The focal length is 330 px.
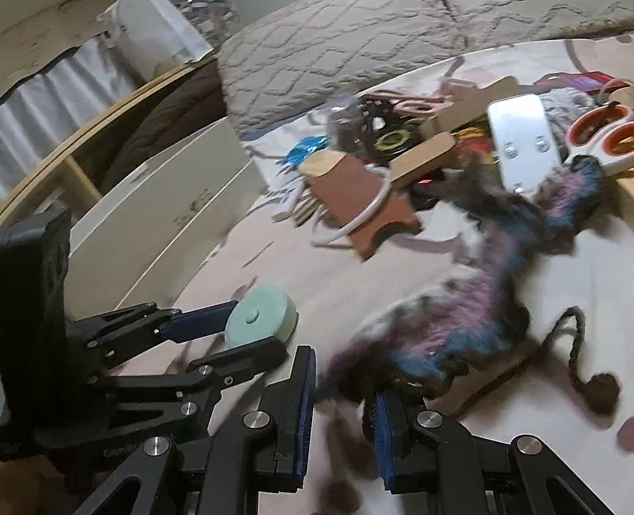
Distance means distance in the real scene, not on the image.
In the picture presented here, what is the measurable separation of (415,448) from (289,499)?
0.236ft

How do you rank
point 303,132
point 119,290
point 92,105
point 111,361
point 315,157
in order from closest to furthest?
1. point 111,361
2. point 119,290
3. point 315,157
4. point 303,132
5. point 92,105

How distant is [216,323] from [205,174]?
0.751 feet

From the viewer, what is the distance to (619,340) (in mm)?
82

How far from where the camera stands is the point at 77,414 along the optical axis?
0.111 meters

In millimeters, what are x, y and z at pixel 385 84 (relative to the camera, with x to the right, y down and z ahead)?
(101, -267, 451)

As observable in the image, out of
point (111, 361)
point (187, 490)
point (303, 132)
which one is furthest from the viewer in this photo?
point (303, 132)

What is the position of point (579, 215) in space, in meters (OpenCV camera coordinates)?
(0.131, -0.023, 0.127)

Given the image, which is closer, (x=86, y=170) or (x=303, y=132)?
(x=303, y=132)

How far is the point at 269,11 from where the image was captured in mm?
1134

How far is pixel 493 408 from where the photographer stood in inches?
3.81

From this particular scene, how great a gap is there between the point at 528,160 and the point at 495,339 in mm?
125

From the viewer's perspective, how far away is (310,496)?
0.105 meters

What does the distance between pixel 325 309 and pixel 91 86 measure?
4.091 feet

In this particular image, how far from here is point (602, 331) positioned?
89 mm

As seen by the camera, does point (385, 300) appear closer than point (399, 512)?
No

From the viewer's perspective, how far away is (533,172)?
152 mm

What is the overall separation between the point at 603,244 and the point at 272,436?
0.536ft

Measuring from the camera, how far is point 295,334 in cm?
18.8

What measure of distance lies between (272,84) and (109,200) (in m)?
0.498

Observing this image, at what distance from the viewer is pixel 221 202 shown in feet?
1.284

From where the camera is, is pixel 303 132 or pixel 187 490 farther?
pixel 303 132

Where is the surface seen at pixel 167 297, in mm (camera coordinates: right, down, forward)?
(-162, 41, 328)
